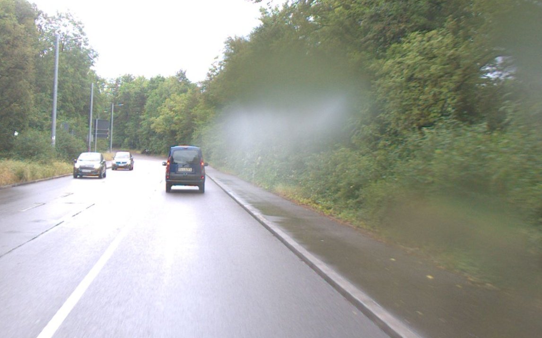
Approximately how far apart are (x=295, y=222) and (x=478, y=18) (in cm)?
621

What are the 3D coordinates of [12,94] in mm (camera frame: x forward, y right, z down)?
(34171, -11832, -3265)

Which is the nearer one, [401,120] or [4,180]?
[401,120]

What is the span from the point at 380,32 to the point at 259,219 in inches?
248

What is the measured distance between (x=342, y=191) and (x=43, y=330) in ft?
44.3

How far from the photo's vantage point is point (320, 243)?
43.1ft

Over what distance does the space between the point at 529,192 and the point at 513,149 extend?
7.65 feet

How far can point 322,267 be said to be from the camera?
10.4 meters

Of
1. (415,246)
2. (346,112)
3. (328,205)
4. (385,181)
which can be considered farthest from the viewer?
(328,205)

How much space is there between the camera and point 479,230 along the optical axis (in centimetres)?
1173

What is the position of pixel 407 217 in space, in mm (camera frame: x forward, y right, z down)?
(14402, 2526, 862)

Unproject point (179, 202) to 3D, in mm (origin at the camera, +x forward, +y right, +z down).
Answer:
(24344, -2931, 1036)

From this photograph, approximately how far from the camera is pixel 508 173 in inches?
437

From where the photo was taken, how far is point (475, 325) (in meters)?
6.95

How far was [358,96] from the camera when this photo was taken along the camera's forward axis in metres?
20.6

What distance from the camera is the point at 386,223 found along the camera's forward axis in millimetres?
15344

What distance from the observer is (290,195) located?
27214 mm

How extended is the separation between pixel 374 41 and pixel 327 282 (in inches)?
427

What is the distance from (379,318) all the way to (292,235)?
257 inches

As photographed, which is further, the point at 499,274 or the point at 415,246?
the point at 415,246

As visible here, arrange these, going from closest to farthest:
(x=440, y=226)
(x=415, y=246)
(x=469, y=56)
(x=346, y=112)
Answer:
1. (x=440, y=226)
2. (x=415, y=246)
3. (x=469, y=56)
4. (x=346, y=112)

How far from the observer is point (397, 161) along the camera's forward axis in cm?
1660

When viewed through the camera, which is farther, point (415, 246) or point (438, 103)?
point (438, 103)
